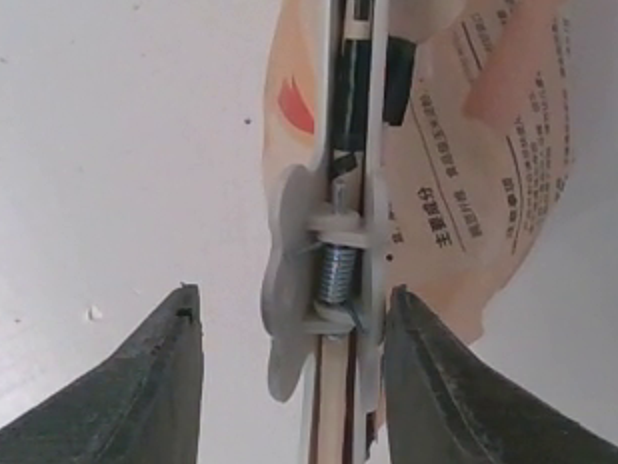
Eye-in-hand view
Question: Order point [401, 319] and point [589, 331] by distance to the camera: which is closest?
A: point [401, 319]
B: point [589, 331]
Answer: A: point [401, 319]

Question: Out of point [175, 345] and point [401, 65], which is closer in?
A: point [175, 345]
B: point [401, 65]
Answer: A: point [175, 345]

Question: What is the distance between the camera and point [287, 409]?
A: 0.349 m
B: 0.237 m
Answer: A: 0.349 m

